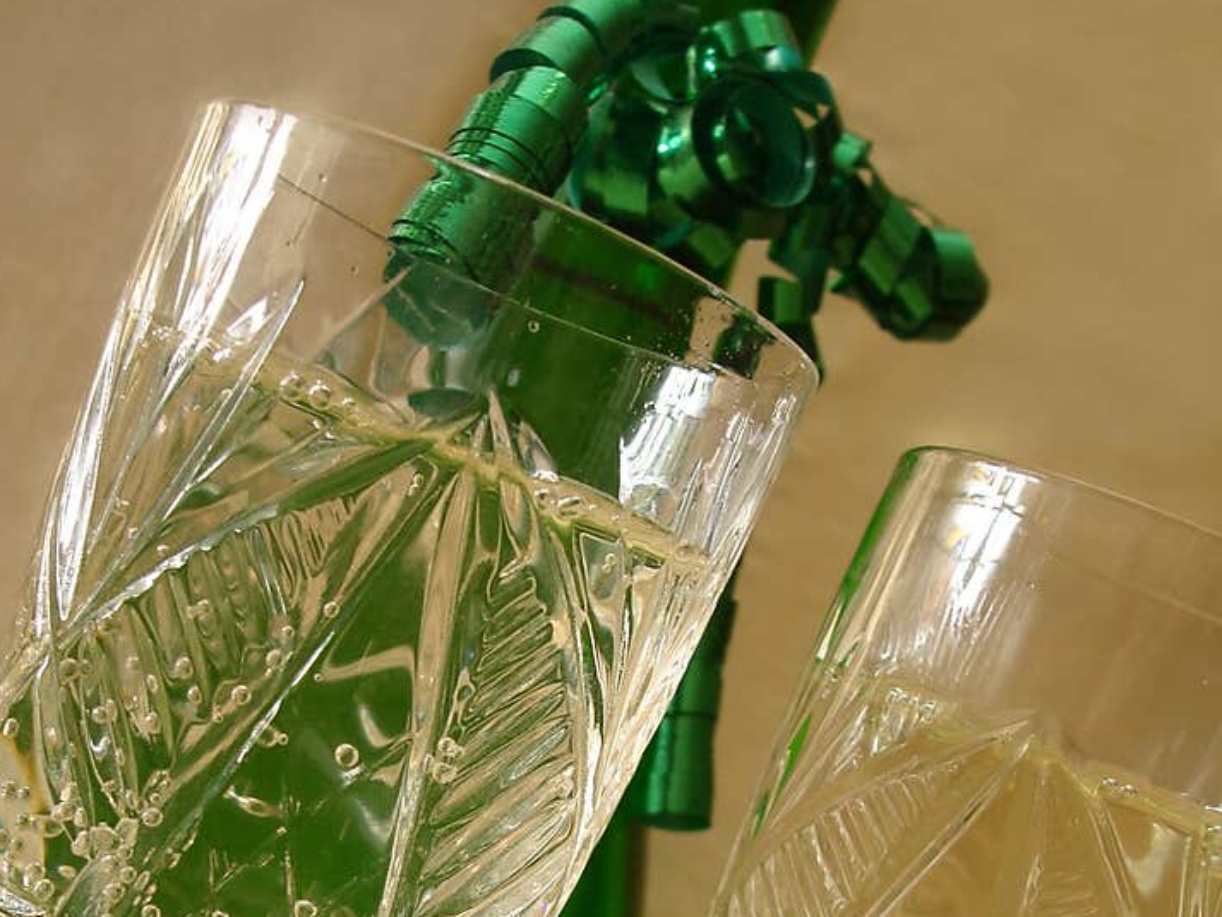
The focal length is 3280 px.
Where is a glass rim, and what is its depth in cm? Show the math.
Position in the image: (556, 208)
Endpoints: (211, 98), (816, 374)
Span in the image = sqrt((816 - 211)**2 + (374 - 98)**2) = 665 px
Physical span ~ 5.7 cm
Distance from the camera = focal length * physical span / span in the image = 3280 * 5.7 / 665 = 28.1 cm
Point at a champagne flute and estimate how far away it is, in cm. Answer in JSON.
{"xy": [256, 861], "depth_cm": 27.7}
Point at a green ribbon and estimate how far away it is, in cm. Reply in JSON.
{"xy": [698, 204], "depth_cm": 38.4}
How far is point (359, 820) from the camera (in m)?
0.278
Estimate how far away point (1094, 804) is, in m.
0.323
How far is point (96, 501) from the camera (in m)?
0.287
